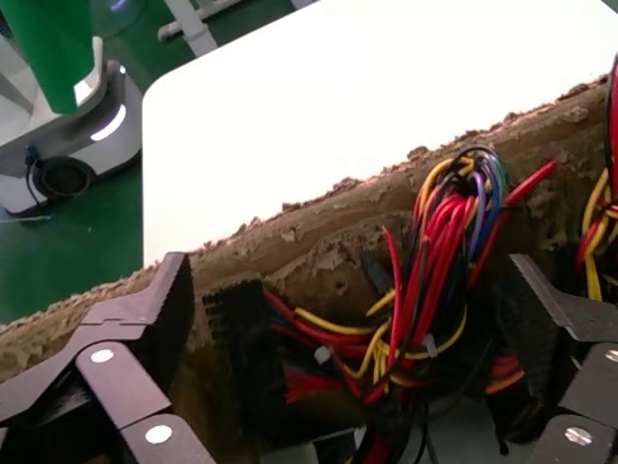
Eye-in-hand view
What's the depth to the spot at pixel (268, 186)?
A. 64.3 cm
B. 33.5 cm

A. 64.3 cm

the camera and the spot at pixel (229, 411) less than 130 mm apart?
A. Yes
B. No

B. No

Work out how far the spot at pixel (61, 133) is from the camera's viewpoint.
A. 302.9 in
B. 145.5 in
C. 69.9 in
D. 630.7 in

C. 69.9 in

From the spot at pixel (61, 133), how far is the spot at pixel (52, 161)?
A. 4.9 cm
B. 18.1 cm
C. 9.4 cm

C. 9.4 cm

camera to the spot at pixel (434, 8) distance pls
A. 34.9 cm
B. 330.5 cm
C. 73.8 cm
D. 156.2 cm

C. 73.8 cm

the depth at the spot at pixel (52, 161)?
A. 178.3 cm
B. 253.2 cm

A. 178.3 cm

